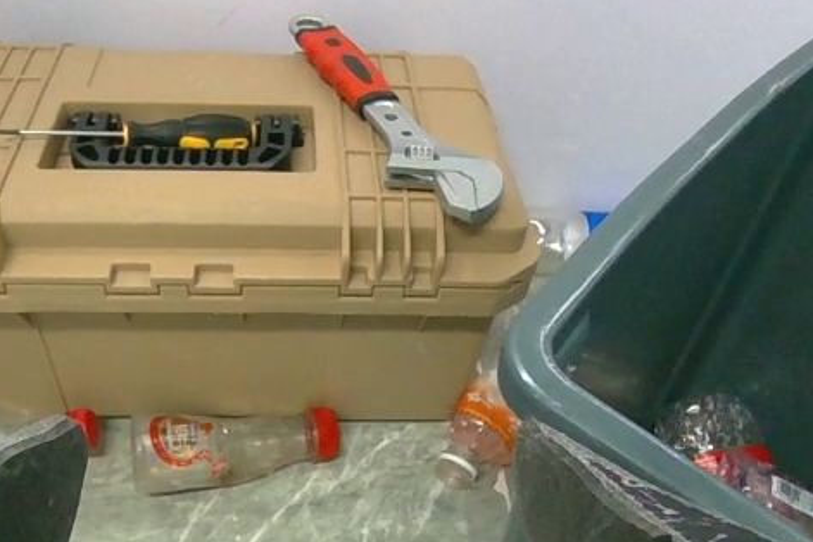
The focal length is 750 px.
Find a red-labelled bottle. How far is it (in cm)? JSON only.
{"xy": [194, 453], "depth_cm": 51.0}
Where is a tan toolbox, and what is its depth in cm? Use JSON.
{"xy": [235, 292], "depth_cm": 44.5}
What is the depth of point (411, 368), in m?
0.538
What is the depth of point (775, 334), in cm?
43.8
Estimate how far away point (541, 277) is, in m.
0.708
